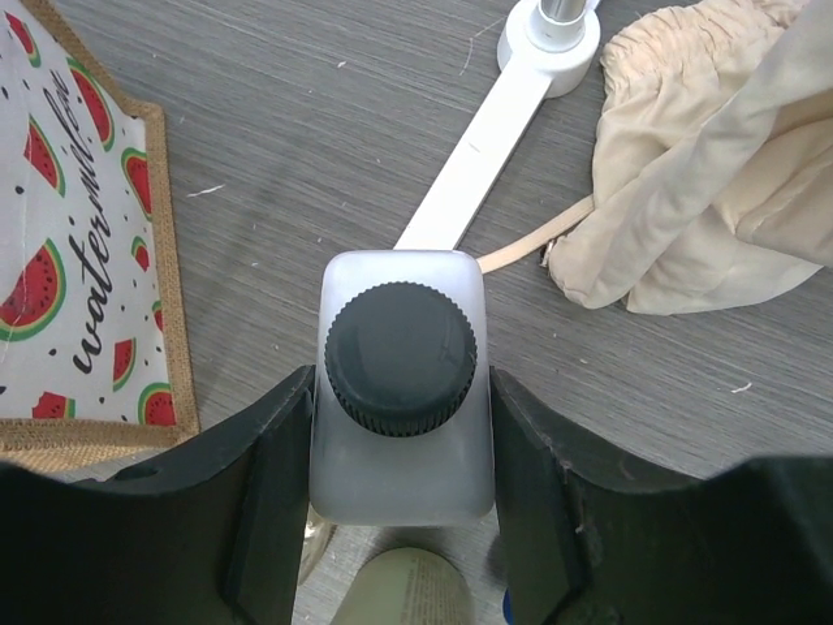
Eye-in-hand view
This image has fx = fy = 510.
Question: Measure longest side of the white bottle located at [400, 456].
1: 11 cm
2: 7 cm
3: 5 cm
4: 16 cm
Answer: 2: 7 cm

Question: Check whether the width of the white bottle located at [400, 456] is under 3 cm.
1: No
2: Yes
Answer: 1: No

Question: Find the depth of the bag located at [96, 387].
1: 43 cm
2: 24 cm
3: 13 cm
Answer: 2: 24 cm

Question: I'd like to know which is nearer the camera: the white bottle located at [400, 456] or the tan bottle located at [406, 586].
1: the white bottle
2: the tan bottle
Answer: 1: the white bottle

